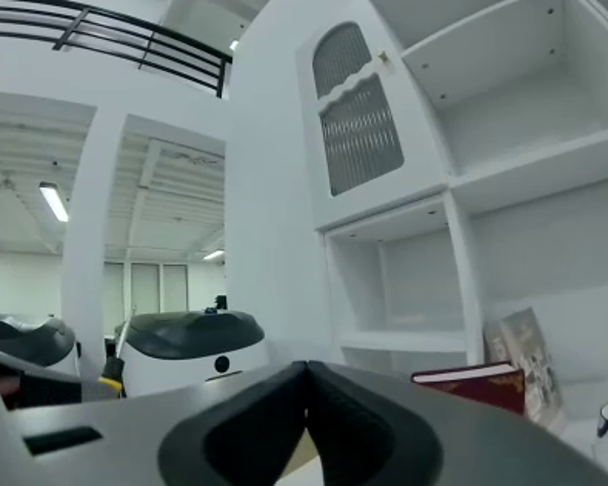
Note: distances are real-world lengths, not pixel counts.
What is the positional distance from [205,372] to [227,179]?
1.476 m

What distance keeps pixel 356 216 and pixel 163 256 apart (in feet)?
20.296

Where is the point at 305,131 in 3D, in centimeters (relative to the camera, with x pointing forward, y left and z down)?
(61.2, -0.4, -31.2)

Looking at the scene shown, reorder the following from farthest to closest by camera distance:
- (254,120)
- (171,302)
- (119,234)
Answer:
(171,302)
(119,234)
(254,120)

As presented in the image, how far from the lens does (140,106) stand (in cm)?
138.7

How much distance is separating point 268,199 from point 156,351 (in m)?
0.911

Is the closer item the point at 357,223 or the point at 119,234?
the point at 357,223

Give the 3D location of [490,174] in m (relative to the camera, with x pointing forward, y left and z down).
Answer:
(0.297, -0.290, -0.108)

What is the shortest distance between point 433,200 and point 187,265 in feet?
22.317

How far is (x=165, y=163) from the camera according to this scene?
2.355m

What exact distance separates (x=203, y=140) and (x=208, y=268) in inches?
207.71

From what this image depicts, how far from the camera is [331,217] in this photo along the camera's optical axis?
0.517 meters

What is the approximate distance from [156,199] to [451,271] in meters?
3.660

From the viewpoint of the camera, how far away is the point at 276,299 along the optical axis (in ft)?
3.732

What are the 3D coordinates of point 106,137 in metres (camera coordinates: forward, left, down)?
(1.198, 1.305, -0.702)

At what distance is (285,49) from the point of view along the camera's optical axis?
4.309 feet

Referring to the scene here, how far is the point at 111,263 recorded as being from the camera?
512.4cm

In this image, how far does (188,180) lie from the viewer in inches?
110.13

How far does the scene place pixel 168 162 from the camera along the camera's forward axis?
7.706ft

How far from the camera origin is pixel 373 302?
0.614 metres

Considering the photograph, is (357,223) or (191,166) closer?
(357,223)

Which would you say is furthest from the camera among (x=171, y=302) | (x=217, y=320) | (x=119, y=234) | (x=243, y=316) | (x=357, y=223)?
(x=171, y=302)

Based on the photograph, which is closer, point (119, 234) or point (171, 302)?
point (119, 234)
